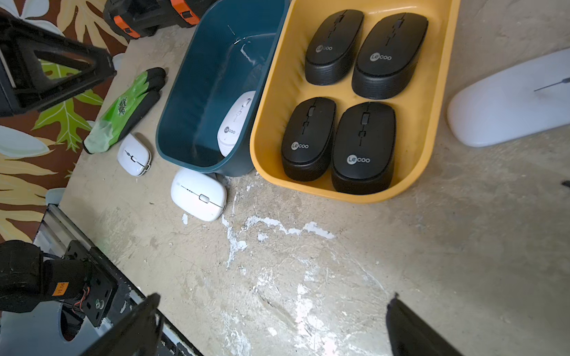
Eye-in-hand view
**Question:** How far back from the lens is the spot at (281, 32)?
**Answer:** 10.6 inches

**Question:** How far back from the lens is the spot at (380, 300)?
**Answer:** 8.7 inches

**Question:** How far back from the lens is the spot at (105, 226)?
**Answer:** 17.1 inches

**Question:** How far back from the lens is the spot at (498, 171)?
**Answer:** 8.4 inches

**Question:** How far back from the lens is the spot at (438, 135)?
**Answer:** 9.4 inches

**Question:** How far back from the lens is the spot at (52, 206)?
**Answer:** 21.9 inches

